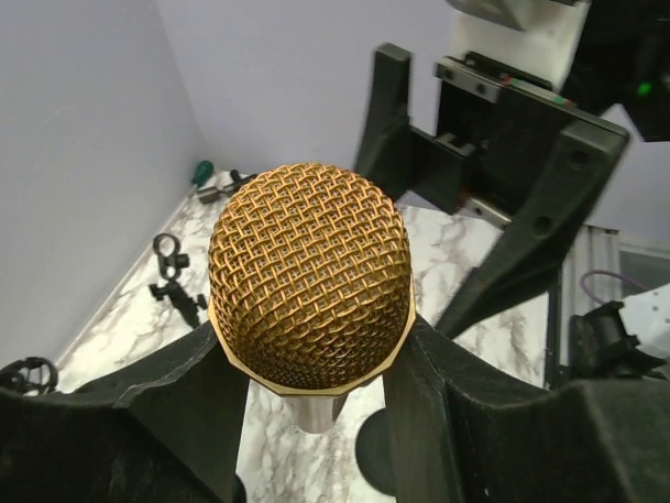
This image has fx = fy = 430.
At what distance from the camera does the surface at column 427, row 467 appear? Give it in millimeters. 70
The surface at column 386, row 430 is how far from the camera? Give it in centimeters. 57.0
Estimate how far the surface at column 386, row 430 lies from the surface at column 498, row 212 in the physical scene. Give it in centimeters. 41.1
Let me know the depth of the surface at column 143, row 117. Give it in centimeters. 75.9
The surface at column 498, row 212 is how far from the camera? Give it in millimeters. 254
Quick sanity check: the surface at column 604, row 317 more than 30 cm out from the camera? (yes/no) yes
